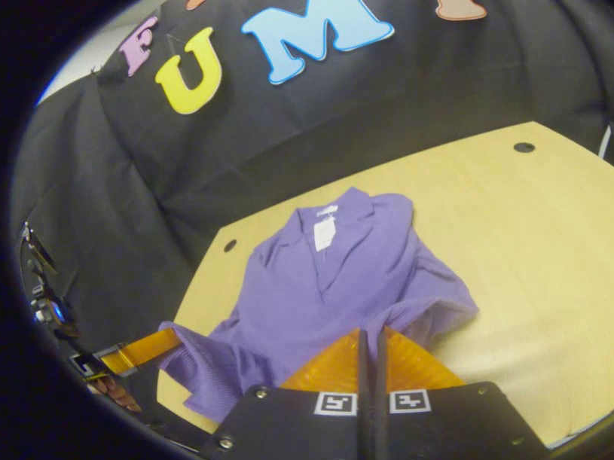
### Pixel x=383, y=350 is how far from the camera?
Maybe 11.0 cm.

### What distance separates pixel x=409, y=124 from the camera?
It's roughly 51.7 cm from the lens.

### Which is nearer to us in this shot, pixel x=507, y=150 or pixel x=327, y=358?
Looks like pixel x=327, y=358.

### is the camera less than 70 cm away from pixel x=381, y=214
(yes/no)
yes

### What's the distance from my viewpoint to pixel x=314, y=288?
Pixel x=314, y=288 sits about 38.0 cm away.

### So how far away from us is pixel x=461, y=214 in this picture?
I'd say 34.0 cm.

